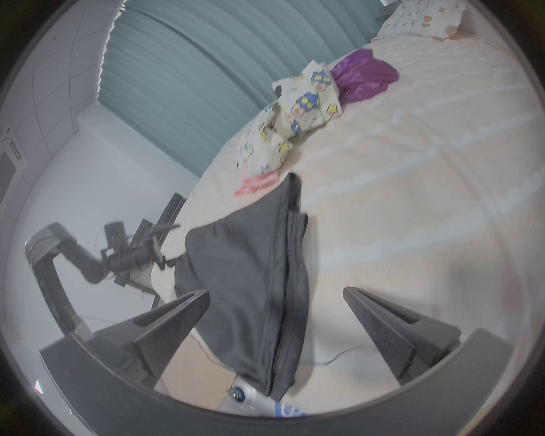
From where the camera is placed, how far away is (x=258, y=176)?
0.26m

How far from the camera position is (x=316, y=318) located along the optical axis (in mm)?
99

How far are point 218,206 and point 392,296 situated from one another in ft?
1.36

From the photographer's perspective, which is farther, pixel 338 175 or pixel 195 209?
pixel 195 209

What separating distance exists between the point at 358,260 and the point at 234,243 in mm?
144

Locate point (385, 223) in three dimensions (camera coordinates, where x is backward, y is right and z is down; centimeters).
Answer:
(-10.0, 9.2, 0.5)

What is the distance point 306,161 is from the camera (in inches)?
8.62

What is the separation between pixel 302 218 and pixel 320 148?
134 millimetres

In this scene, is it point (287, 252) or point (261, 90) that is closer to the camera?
point (287, 252)

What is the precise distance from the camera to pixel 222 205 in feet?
1.25

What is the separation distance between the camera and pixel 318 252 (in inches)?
5.18

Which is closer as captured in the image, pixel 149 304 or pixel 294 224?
pixel 294 224

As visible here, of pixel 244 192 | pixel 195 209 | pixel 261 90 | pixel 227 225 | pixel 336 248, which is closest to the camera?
pixel 336 248

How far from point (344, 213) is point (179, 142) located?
8.243 ft

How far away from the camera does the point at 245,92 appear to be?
47.79 inches

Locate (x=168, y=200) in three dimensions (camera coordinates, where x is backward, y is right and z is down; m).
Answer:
(-2.031, -1.653, -0.276)

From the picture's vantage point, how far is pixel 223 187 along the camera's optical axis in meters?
0.46

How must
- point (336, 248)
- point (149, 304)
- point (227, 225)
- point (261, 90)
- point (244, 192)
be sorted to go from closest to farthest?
point (336, 248) → point (227, 225) → point (244, 192) → point (261, 90) → point (149, 304)

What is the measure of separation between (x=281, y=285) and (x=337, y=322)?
54 mm

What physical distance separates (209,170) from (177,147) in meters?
1.55

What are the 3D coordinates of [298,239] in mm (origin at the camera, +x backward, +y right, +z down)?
(-139, 26, 20)

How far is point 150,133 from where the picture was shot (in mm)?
1687

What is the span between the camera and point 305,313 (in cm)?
10.4
